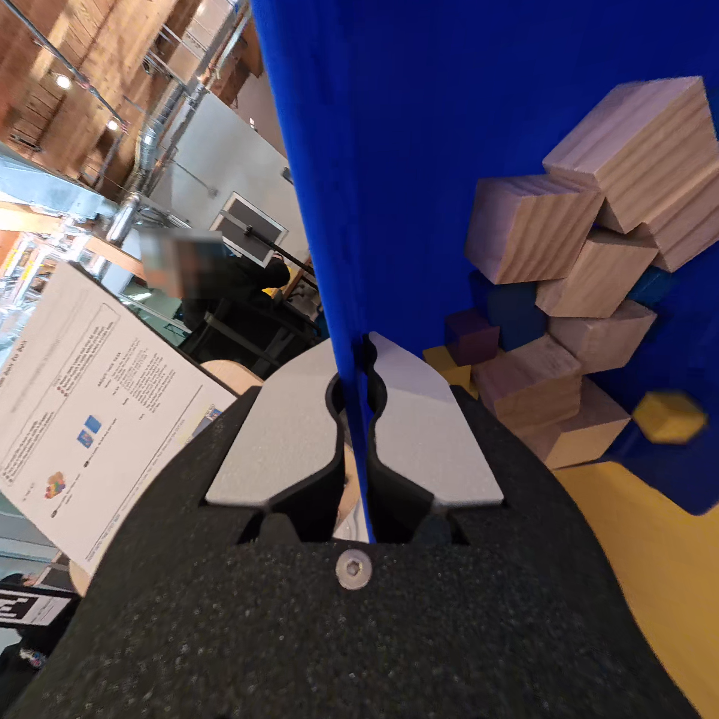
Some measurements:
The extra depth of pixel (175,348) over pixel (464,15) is 228 millimeters.
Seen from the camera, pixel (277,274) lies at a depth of 1778 millimeters.
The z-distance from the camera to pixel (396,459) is 72 millimeters.
